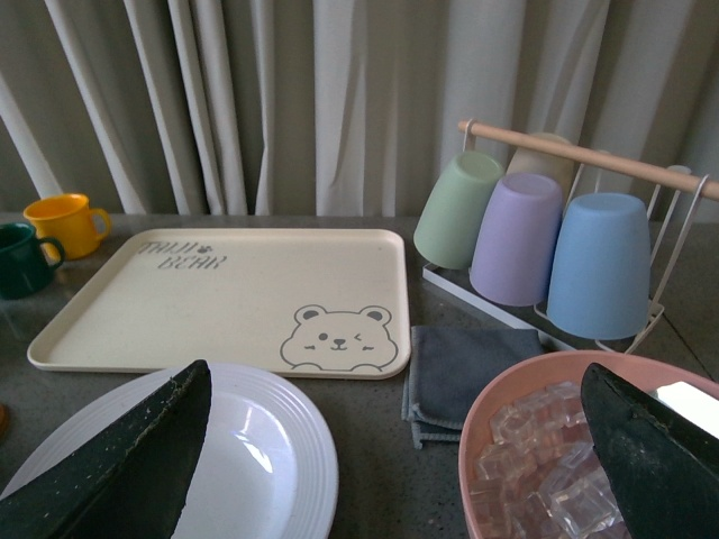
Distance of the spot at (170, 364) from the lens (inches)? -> roughly 17.0 inches
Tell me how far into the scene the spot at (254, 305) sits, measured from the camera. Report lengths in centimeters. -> roughly 50.4 centimeters
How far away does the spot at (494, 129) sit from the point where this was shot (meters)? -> roughly 0.463 meters
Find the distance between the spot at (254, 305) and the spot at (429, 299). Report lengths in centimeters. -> roughly 19.8 centimeters
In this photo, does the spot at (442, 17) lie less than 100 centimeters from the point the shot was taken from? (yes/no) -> yes
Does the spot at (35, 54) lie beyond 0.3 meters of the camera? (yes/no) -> yes
